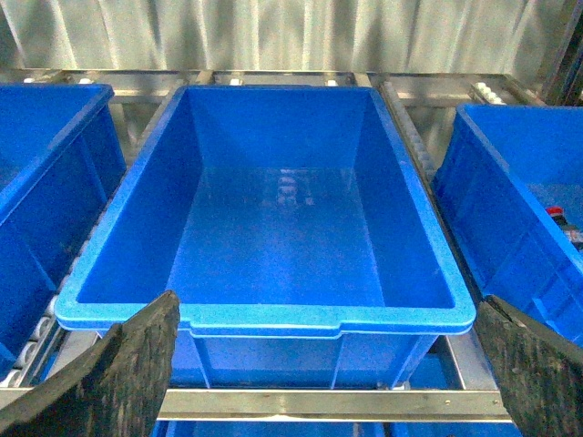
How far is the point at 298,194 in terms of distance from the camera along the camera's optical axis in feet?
2.231

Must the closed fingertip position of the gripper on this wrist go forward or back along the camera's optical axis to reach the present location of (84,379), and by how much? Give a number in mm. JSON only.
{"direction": "back", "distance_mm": 37}

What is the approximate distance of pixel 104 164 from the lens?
1.986ft

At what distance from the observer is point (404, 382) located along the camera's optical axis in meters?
0.389

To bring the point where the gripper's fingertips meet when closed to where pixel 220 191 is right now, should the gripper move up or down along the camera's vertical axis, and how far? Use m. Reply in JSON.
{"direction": "up", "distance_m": 0.082}

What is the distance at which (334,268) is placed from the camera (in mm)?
541

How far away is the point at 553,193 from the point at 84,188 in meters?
0.837

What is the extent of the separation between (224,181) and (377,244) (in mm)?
335

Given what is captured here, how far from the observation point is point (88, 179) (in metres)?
0.569

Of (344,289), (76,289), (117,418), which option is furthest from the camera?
(344,289)

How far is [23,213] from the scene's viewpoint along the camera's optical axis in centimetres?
42.2

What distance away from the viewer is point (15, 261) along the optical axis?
15.91 inches

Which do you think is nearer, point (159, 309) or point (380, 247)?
point (159, 309)

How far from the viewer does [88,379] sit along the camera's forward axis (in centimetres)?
6.6

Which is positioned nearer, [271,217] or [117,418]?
[117,418]

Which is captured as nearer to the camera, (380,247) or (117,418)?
(117,418)

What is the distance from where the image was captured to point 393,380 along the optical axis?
369 millimetres

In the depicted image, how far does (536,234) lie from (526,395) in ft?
1.244

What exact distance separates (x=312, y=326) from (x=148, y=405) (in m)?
0.201

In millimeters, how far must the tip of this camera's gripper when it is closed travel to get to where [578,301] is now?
361

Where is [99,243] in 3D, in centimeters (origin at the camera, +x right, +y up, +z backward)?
(-18.1, -1.9, -34.2)

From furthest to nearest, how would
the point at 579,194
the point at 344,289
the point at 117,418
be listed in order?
the point at 579,194 → the point at 344,289 → the point at 117,418

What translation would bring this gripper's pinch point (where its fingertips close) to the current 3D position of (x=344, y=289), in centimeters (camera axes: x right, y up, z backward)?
(6.6, -7.1, -40.3)

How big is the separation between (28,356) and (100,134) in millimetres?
351

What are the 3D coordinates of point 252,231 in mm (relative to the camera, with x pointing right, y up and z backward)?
(-62, -13, -599)

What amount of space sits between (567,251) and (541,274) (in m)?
0.044

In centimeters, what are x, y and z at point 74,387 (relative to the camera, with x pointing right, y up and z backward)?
(-3.8, -2.9, -6.3)
